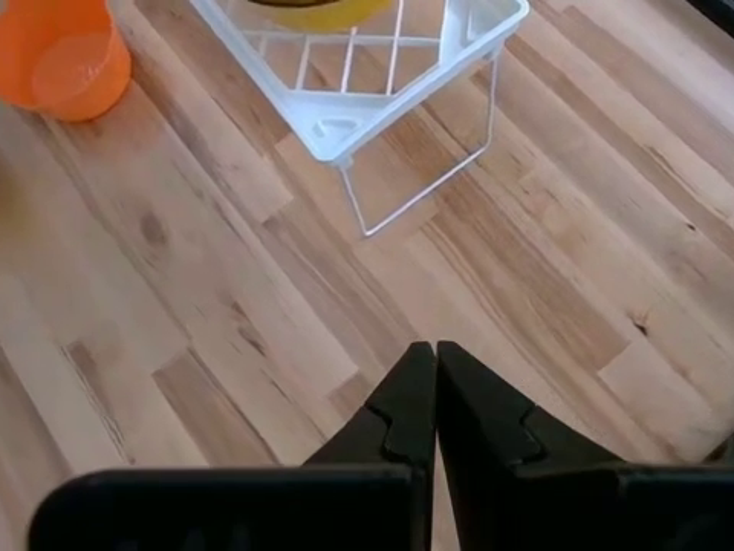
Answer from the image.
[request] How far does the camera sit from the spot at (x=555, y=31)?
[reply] 16.3 in.
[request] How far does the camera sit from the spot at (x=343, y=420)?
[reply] 14.5 in.
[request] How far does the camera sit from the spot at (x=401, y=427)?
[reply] 2.6 in.
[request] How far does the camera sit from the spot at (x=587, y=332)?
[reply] 14.1 in.
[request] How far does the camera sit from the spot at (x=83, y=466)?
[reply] 15.3 in.
